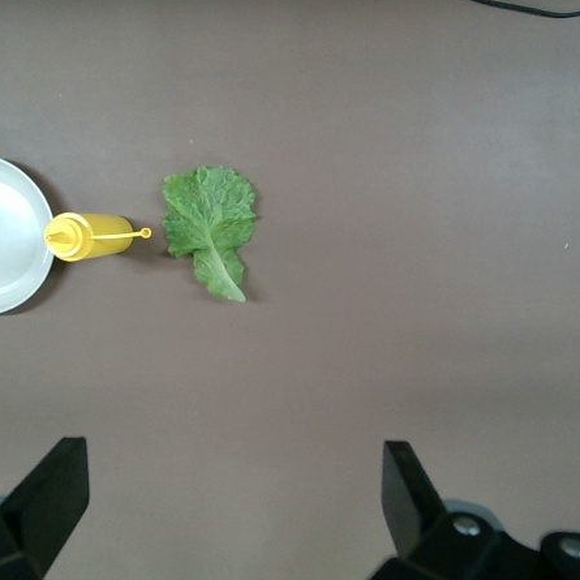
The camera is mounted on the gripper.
the yellow bottle at (x=74, y=235)/the green lettuce leaf at (x=210, y=215) closer to camera: the yellow bottle
the green lettuce leaf at (x=210, y=215) measured width: 105 millimeters
est. length of the green lettuce leaf at (x=210, y=215): 151 millimeters
the green lettuce leaf at (x=210, y=215)–the yellow bottle at (x=74, y=235) distance: 176 millimeters
